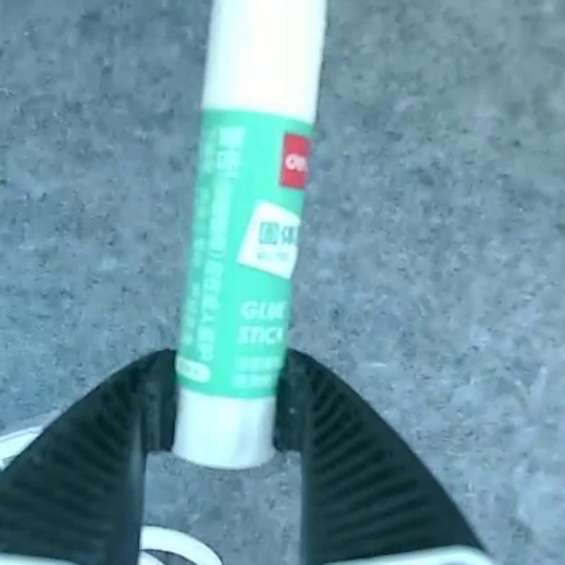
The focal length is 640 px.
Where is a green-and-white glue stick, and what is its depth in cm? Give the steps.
Location: (246, 220)
Endpoints: (194, 216), (300, 227)
Apparent size = √((300 - 194)² + (227 - 216)²) = 107 px
Real size ≈ 2.0 cm
Distance from the camera = focal length · real size / apparent size = 640 · 2.0 / 107 = 12.0 cm
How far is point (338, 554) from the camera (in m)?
0.080
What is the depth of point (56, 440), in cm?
9.9
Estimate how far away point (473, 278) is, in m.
0.177
